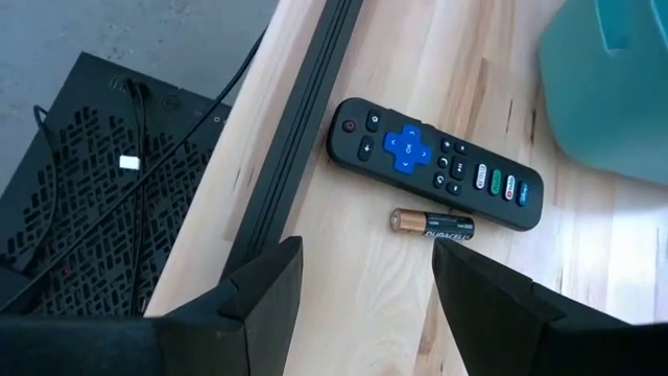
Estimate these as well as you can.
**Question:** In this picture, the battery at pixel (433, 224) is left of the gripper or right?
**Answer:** Compared with the jaws, the battery at pixel (433, 224) is off to the right.

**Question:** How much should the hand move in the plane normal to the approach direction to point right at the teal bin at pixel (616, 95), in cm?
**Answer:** In the gripper's own frame, pointing the fingers straight at the teal bin at pixel (616, 95) calls for a shift of 13.7 centimeters to the right and 4.3 centimeters up.

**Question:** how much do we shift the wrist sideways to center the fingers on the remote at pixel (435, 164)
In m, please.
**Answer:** The arm's lateral step to align the jaws with the remote at pixel (435, 164) is 0.045 meters to the right.

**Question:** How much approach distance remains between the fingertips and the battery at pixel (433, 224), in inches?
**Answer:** The approach depth from the fingertips to the battery at pixel (433, 224) is about 3.0 inches.

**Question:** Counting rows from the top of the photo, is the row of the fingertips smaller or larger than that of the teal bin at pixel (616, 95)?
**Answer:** The row number is larger for the fingertips.

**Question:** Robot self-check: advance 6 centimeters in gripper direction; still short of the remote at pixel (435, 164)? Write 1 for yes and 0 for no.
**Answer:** 1

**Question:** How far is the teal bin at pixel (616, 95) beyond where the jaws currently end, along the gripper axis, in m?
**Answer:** The forward offset of the teal bin at pixel (616, 95) from the gripper's fingertips along the approach axis is 0.087 meters.

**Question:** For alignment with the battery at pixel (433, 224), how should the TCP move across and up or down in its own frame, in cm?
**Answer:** To center the battery at pixel (433, 224) on the tool axis, the gripper moves 4.3 centimeters to the right and 2.6 centimeters down.

